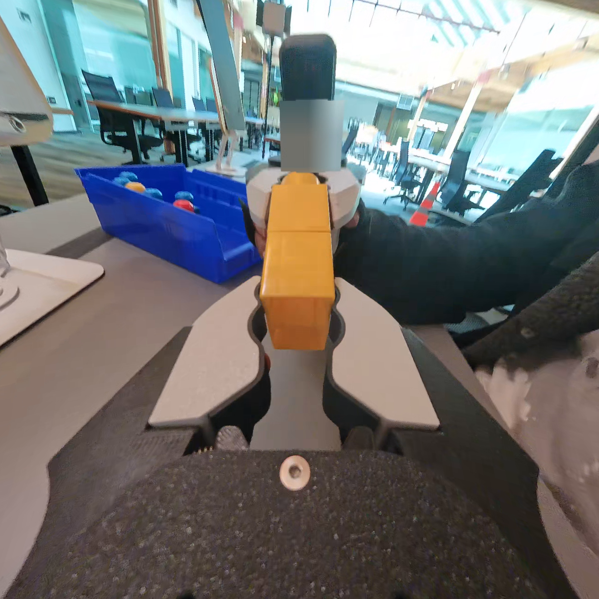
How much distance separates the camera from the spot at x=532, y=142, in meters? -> approximately 4.567 m
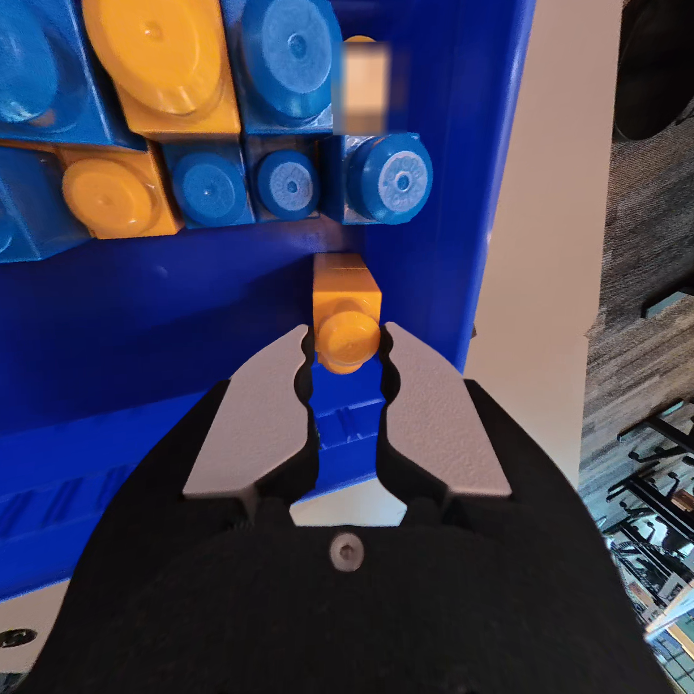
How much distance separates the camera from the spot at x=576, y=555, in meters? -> approximately 0.052 m
